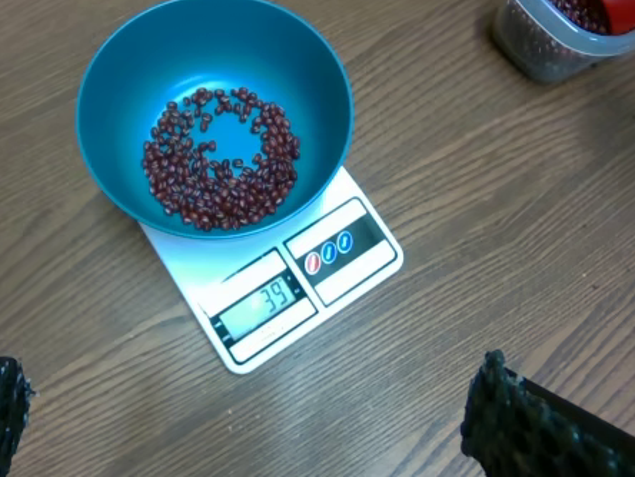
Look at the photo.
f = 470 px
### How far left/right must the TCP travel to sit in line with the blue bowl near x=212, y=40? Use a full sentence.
I need to move sideways to line up with the blue bowl near x=212, y=40, and the move is 3.0 cm left.

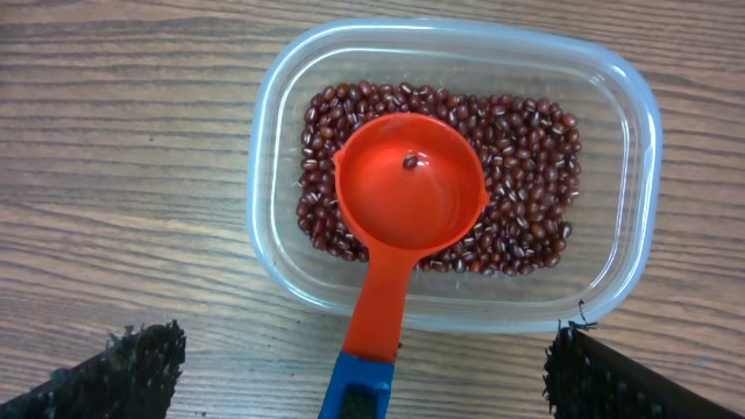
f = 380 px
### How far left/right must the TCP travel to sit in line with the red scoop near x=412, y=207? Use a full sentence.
I need to move sideways to line up with the red scoop near x=412, y=207, and the move is 1.9 cm right.

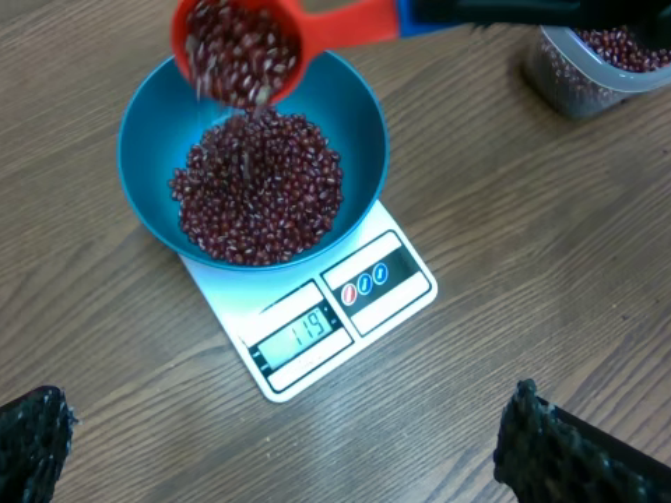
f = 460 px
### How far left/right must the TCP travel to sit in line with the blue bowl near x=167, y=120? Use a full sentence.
I need to move sideways to line up with the blue bowl near x=167, y=120, and the move is 8.9 cm left.

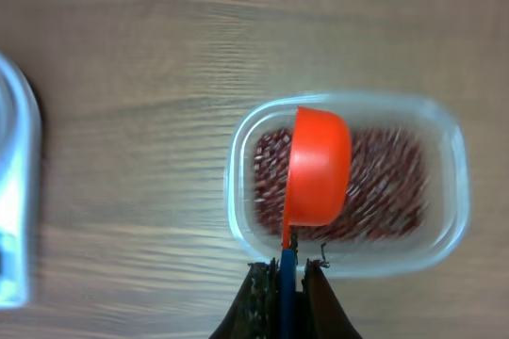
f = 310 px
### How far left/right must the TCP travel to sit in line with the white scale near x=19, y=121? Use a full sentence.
I need to move sideways to line up with the white scale near x=19, y=121, and the move is 23.3 cm left.

